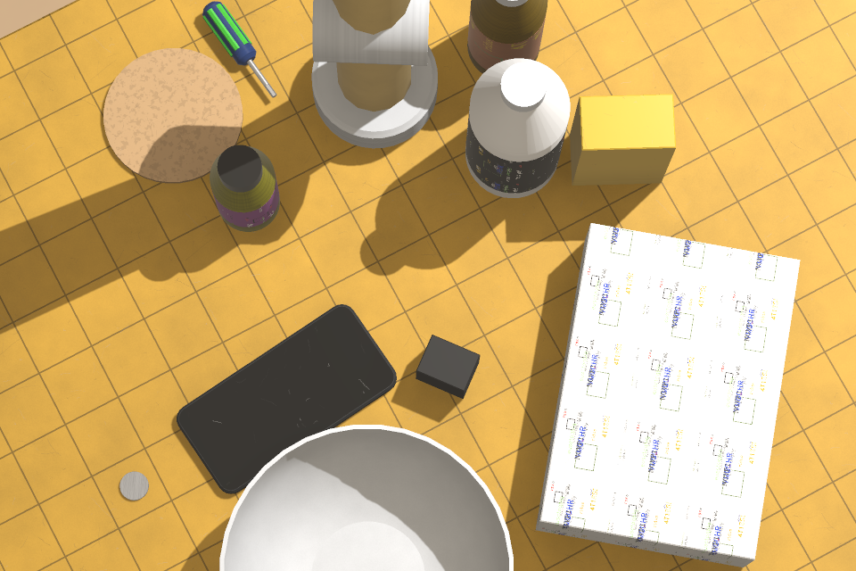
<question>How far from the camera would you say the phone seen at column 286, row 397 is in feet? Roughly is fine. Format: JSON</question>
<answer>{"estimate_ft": 6}</answer>
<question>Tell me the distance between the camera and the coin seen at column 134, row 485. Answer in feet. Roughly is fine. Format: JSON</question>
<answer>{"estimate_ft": 6}</answer>
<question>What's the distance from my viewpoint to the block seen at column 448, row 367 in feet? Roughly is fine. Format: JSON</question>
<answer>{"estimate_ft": 6}</answer>
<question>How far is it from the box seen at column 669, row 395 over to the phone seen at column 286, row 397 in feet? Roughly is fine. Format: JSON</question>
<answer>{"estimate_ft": 1}</answer>
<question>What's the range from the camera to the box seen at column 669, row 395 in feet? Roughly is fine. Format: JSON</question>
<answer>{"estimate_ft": 5}</answer>
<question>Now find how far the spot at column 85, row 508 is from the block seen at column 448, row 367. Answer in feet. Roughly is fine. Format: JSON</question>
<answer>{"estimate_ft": 1}</answer>
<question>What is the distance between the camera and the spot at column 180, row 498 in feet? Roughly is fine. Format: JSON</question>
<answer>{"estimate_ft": 6}</answer>
